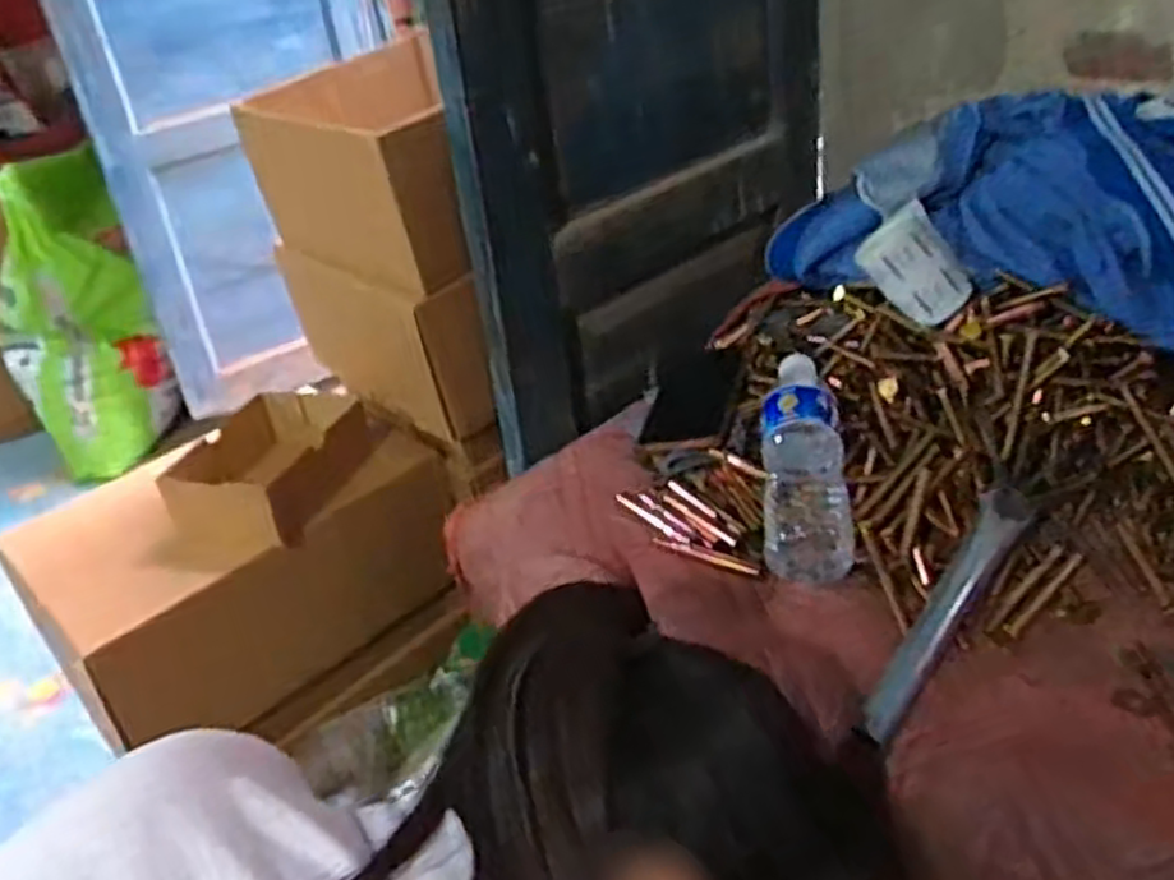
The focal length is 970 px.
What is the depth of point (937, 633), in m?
0.629
